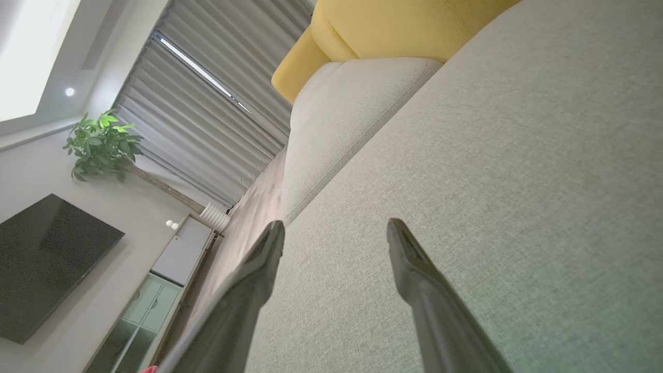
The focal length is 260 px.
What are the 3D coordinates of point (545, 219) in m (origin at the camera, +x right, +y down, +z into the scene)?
(0.126, 0.008, 0.146)

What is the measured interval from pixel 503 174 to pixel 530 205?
0.04 meters

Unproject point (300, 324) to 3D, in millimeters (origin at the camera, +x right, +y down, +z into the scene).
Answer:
(-31, 117, 254)

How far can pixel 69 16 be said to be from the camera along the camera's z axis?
86.11 inches

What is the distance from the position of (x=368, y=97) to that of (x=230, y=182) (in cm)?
374.8

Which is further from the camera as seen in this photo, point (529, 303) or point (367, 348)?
point (367, 348)

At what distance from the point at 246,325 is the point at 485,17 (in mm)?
620

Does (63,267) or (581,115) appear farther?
(63,267)

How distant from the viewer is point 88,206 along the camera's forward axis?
99.73 inches

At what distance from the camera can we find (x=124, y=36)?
2830 mm

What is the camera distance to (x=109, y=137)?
2.82 m

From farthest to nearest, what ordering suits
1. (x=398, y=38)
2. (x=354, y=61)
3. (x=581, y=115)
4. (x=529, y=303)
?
(x=354, y=61) → (x=398, y=38) → (x=581, y=115) → (x=529, y=303)

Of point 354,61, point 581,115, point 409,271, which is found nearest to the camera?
point 409,271

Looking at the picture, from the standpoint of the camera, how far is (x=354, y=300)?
220mm

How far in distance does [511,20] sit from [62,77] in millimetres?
3991

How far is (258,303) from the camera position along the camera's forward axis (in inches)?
3.04

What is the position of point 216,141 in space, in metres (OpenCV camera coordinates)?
(-1.677, -0.950, 3.682)

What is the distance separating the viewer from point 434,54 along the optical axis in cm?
58.5

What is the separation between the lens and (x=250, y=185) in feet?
13.24

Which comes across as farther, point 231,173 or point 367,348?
point 231,173

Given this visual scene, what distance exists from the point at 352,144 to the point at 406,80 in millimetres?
180

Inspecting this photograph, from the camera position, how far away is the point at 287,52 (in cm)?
324.1

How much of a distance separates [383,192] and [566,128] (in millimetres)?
158
